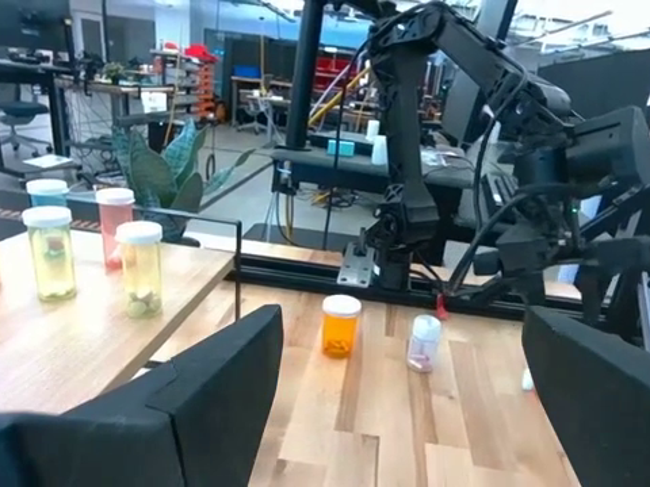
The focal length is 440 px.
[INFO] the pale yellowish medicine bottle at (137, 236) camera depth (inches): 11
